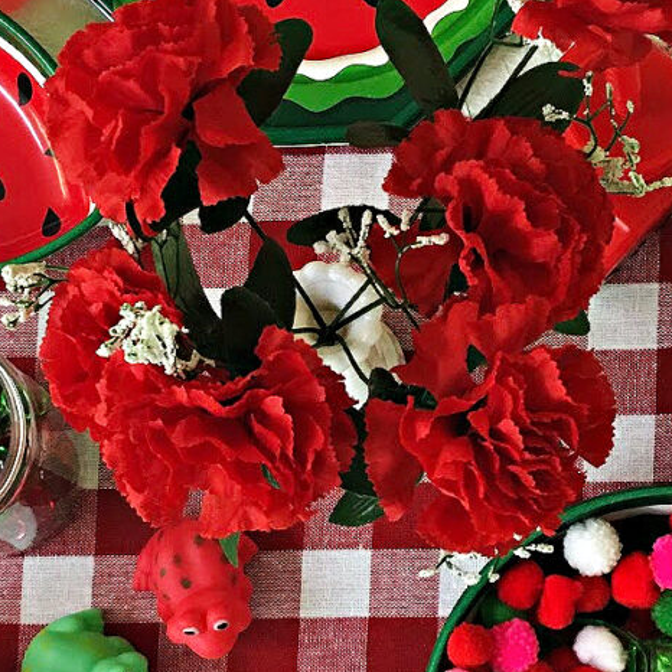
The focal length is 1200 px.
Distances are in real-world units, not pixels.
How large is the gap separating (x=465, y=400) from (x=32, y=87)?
56 cm

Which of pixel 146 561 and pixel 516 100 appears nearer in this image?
pixel 516 100

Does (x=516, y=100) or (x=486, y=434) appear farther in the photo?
(x=516, y=100)

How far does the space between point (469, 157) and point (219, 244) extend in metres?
0.42

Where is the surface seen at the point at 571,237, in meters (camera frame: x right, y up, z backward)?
(0.08, 0.03, -0.44)

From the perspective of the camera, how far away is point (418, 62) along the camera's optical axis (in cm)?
53

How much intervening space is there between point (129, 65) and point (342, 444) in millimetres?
155

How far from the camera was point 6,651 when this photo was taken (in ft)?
2.68

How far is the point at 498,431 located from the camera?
417 millimetres

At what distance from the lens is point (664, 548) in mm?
763

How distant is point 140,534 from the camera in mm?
831

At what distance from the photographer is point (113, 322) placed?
0.44 metres

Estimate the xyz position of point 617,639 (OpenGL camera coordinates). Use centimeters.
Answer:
(18, -19, -76)

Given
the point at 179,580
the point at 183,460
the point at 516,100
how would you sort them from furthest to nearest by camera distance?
the point at 179,580 → the point at 516,100 → the point at 183,460

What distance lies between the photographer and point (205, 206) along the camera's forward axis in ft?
1.68

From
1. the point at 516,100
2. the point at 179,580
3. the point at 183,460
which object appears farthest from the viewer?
the point at 179,580

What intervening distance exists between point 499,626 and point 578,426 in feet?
1.24

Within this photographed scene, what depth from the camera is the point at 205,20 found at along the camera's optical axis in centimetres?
43

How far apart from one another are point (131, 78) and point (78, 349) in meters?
0.10

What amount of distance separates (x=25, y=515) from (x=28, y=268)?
33cm

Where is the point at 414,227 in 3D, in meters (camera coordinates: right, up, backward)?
(0.03, 0.04, -0.50)

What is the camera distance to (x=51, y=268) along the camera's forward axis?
830mm

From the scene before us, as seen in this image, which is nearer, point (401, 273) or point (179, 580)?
point (401, 273)
